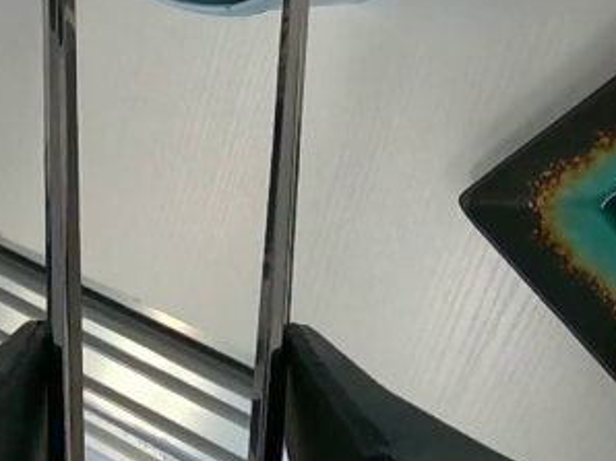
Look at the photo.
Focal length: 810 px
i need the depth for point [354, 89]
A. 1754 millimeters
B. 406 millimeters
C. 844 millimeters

B

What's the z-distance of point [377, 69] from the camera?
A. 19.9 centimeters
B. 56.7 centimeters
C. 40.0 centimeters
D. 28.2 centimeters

C

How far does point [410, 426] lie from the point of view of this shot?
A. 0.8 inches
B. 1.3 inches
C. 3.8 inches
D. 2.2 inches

C

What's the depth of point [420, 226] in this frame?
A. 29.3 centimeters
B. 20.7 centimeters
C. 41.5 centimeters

C

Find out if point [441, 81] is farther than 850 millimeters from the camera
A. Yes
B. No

B

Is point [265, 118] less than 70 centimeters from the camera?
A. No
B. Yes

B

